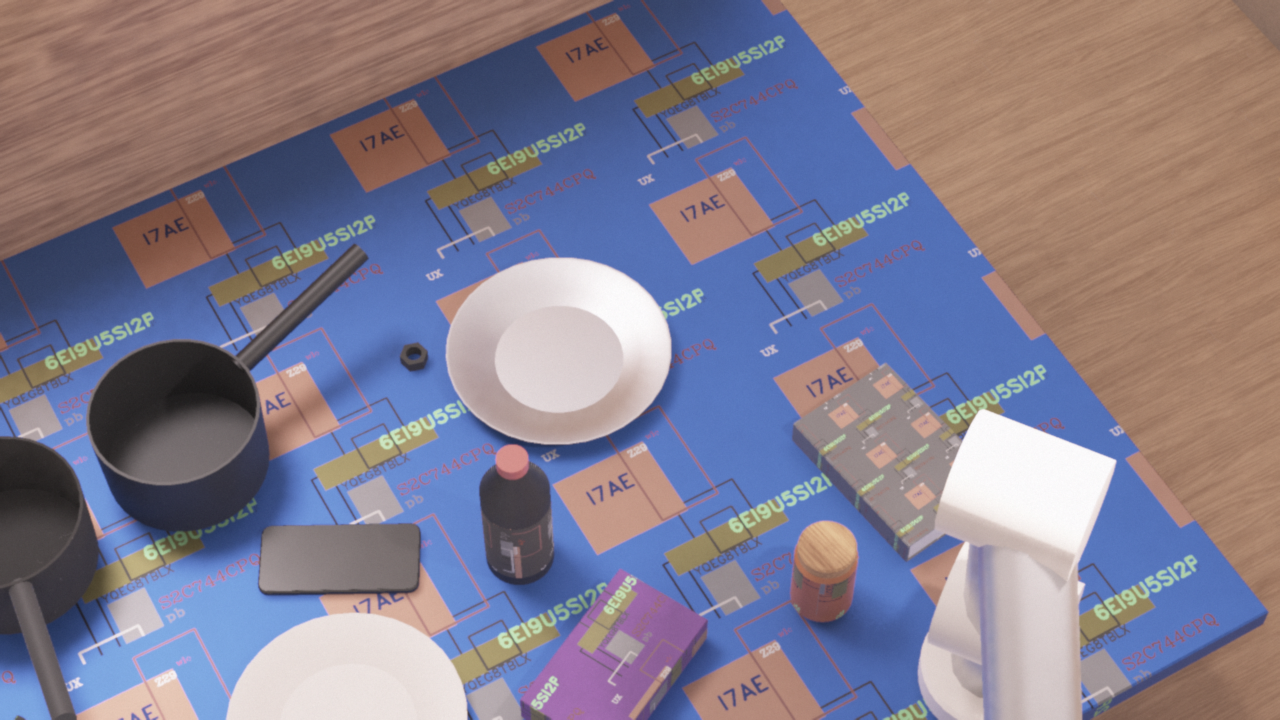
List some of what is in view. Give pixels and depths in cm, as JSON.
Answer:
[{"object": "plate", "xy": [558, 350], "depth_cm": 254.6}, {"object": "book", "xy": [884, 456], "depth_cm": 244.1}]

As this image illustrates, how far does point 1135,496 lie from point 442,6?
91.1cm

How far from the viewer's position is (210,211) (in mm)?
2652

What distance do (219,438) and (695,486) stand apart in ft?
1.595

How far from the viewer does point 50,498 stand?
96.35 inches

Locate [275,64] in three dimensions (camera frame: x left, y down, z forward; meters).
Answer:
(0.388, -0.315, 2.605)

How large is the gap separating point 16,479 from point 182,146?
41.7cm

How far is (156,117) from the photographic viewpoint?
8.439 ft

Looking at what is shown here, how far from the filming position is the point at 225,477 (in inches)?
93.65

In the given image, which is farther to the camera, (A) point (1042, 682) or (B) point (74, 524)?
(B) point (74, 524)

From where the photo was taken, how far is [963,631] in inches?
86.30

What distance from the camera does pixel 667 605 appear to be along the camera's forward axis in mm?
2342

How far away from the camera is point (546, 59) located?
109.10 inches

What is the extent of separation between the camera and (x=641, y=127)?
271.6cm

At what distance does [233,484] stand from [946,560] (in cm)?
70.5

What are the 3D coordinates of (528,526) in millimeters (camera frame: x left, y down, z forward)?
(105, 157, 2306)

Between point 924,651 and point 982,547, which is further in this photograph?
point 924,651
